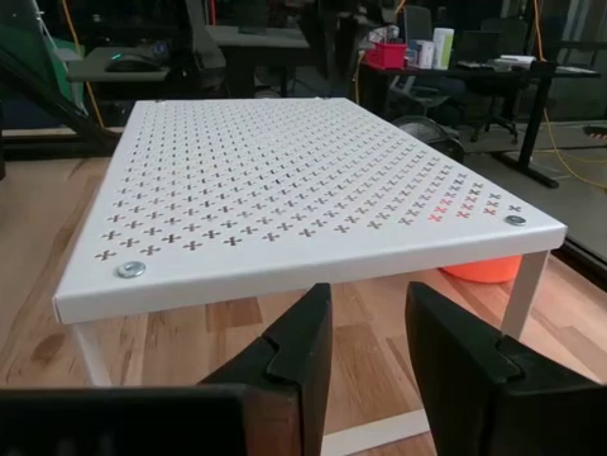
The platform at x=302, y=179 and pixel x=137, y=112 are 8.0 inches apart.
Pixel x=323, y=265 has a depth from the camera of 6.3 inches.
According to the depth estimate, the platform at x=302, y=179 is 9.3 inches from the camera.
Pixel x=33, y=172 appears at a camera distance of 24.4 inches.
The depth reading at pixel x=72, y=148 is 27.5 inches.
